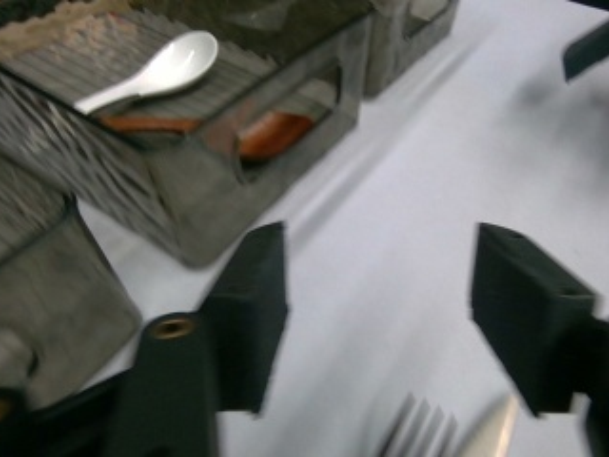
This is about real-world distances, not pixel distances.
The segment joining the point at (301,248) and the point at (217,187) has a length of 56mm.
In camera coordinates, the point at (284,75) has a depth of 179mm.
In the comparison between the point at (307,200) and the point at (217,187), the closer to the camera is the point at (217,187).
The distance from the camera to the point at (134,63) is 315mm.
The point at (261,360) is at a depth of 78mm.
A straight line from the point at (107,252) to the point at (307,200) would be 103mm long.
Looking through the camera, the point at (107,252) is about 209mm away.
